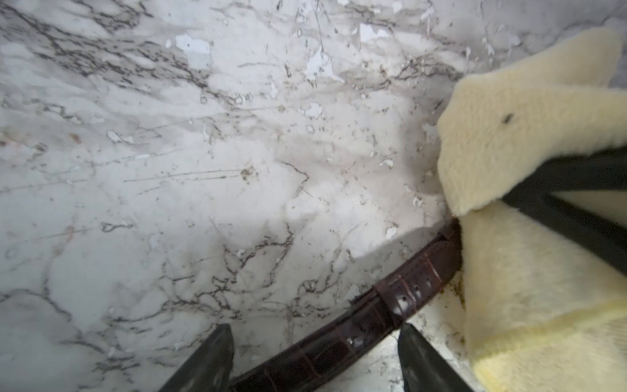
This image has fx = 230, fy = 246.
Input: Quick one: depth of the brown leather strap located at (389, 302)?
A: 4 inches
B: 2 inches
C: 1 inch
D: 3 inches
Output: A
Input: Guess how far pixel (309, 339) is from the lens.
A: 6 inches
B: 4 inches
C: 9 inches
Output: B
Input: What's the distance to pixel (577, 383) from the camera position?
A: 2 inches
B: 3 inches
Output: B
Input: How far is pixel (560, 71) from me, looking through this camera?
A: 2 inches
B: 3 inches
Output: B
